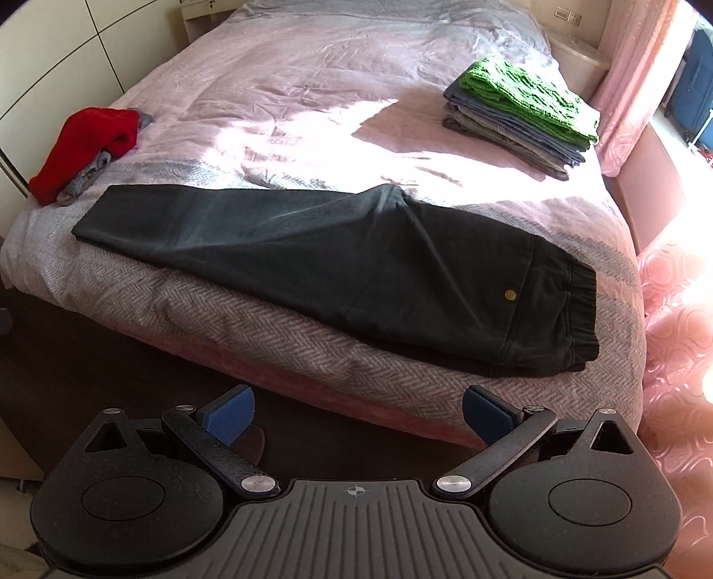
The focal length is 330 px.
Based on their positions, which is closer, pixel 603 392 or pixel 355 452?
pixel 603 392

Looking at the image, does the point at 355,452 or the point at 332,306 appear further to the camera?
the point at 355,452

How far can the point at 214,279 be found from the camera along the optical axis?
1.304 ft

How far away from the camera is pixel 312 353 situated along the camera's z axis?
1.243 ft

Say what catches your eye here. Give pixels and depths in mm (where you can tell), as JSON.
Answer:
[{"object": "pink curtain", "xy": [642, 80]}, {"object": "dark trousers", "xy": [357, 267], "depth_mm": 425}]

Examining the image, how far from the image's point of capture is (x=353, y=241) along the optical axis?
448 mm

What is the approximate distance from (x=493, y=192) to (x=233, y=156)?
1.622 feet

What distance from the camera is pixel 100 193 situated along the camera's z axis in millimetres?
546

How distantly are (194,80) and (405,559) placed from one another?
1141 mm

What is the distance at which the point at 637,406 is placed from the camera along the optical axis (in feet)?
1.124

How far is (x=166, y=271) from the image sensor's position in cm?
41.9

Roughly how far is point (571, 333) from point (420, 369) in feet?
0.634

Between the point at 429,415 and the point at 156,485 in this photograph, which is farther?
the point at 429,415

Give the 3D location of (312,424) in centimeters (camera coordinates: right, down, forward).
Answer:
(-12.7, 32.0, 88.4)

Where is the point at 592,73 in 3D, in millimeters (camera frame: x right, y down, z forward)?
(1270, -1278, 1119)

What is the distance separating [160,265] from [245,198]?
0.558 feet

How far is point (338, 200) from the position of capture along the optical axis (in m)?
0.479

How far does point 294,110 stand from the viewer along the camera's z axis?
66.0cm
